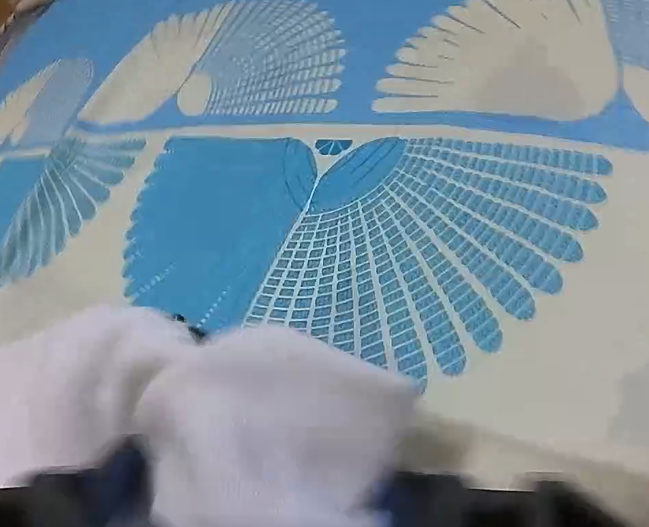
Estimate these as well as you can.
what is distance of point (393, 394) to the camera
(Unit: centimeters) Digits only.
12.2
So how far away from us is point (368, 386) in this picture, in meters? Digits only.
0.122
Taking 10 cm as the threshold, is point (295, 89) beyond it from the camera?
yep
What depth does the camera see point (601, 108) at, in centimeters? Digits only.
19.6
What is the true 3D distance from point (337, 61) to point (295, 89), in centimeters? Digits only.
2.9
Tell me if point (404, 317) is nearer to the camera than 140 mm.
nope
